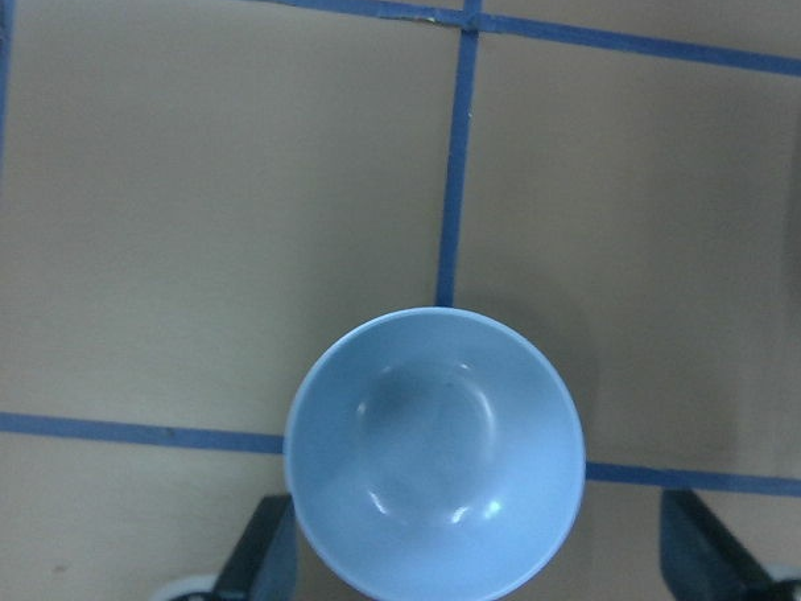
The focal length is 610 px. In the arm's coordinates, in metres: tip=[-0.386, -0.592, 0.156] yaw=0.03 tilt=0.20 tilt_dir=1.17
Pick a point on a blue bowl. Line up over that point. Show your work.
Blue bowl: pixel (436, 439)
Spot straight below the gripper: (427, 416)
Offset right in the picture ≈ 0.005 m
Offset up in the picture ≈ -0.012 m
Picture right, in the arm's axes = (cos(yaw), sin(yaw)) = (cos(0.03), sin(0.03)) = (1.000, 0.030)
Picture up, in the arm's axes = (-sin(yaw), cos(yaw)) = (-0.030, 1.000)
Move = offset right * picture right + offset up * picture up = 0.005 * (1.000, 0.030) + (-0.012) * (-0.030, 1.000) = (0.005, -0.012) m
Target = tip + move = (-0.386, -0.592) + (0.005, -0.012) = (-0.381, -0.604) m
Length of the move = sqrt(0.005^2 + (-0.012)^2) = 0.013 m
Lined up before the move (within 0.02 m)? 0.013 < 0.02, so yes
